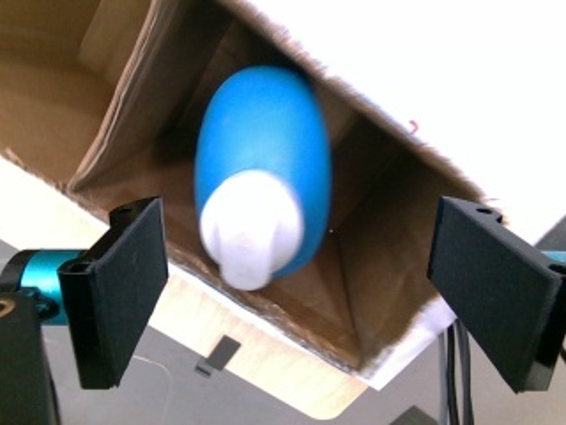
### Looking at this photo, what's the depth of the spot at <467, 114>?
29.2cm

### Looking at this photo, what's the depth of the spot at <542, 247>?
38.5cm

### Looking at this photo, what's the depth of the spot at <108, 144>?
16.5cm

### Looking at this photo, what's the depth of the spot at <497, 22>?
27.2cm

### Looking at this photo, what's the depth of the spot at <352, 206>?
32.5cm

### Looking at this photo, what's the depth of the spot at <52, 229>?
38.0cm

